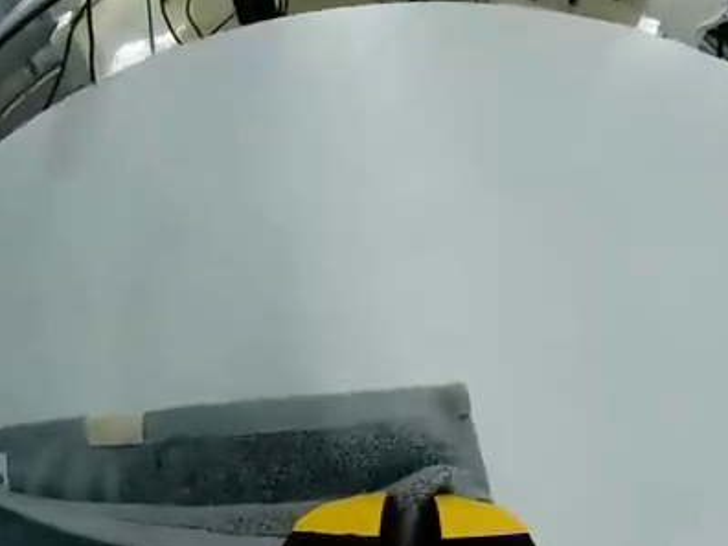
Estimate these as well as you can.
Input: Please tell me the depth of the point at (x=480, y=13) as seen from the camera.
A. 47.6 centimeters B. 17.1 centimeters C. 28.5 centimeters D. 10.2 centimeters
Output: C.
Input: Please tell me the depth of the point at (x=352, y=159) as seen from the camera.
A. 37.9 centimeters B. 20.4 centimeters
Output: B.
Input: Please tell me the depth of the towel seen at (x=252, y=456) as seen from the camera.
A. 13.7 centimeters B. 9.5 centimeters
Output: A.
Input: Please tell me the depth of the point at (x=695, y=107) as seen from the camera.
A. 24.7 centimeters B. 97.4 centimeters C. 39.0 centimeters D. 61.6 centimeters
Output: A.
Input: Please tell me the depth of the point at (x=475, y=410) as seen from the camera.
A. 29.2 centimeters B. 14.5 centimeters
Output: B.
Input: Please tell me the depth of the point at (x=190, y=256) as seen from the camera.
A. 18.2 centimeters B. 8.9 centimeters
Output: A.
